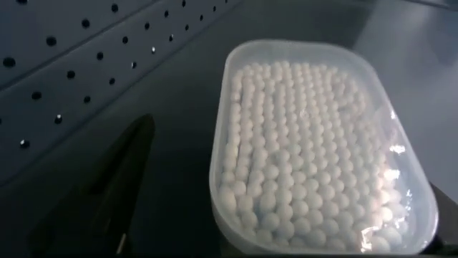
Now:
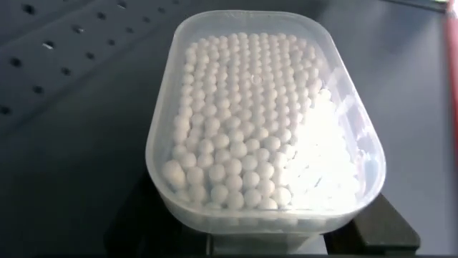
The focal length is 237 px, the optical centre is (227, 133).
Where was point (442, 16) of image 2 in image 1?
out of view
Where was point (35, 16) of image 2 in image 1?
[87, 27]
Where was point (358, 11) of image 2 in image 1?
[406, 18]
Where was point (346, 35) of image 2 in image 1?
[394, 46]
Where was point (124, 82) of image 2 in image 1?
[164, 91]
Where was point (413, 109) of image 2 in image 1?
out of view
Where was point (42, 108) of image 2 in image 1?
[88, 116]
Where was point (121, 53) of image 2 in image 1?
[161, 61]
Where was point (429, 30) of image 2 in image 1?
out of view
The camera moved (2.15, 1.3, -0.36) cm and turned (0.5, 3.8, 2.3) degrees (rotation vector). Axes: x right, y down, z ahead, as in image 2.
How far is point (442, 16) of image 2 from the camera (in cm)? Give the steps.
Match in image 1: out of view, so can't triangulate
Depth by eye ≈ 26.5 cm
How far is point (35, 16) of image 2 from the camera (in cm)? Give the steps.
Match in image 1: (87, 27)
Lens distortion: small
With the camera's turn undone = (87, 27) rotated by (-0.5, -3.8, -2.3) degrees = (61, 31)
Shift in x = 61 − 35 = 26 px
Pixels from centre = 61 − 227 = -166 px
Depth = (focal length × move right − pixels from centre × move ahead) ÷ shift = (237 × 2.15 − (-166) × (-0.36)) ÷ 26 = (509.55 − 59.76) ÷ 26 = 449.79 ÷ 26 = 17.3 cm
